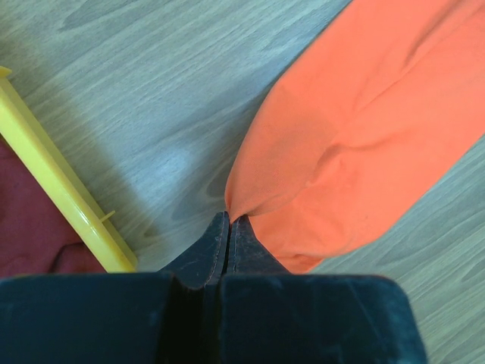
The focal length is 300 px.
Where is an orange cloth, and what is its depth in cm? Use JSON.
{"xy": [377, 109], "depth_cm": 25.4}
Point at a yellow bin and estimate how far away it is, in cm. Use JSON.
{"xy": [20, 129], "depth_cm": 17.0}
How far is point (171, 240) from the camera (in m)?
0.251
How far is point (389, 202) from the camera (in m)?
0.265
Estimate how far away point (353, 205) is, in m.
0.261
